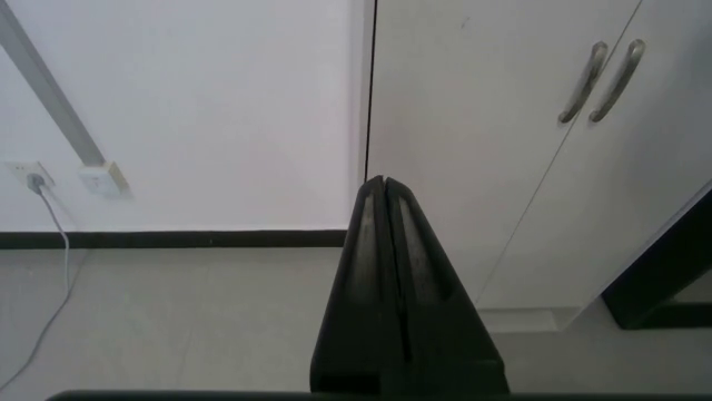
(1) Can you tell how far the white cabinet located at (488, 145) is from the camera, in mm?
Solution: 424 millimetres from the camera.
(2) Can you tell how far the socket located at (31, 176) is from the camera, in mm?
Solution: 756 millimetres from the camera.
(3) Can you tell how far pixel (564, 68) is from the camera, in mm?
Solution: 360 millimetres from the camera.
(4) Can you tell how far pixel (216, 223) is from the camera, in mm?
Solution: 885 millimetres from the camera.
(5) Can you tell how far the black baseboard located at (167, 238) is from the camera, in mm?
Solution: 904 millimetres from the camera.
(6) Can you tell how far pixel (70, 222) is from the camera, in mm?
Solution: 861 millimetres from the camera.
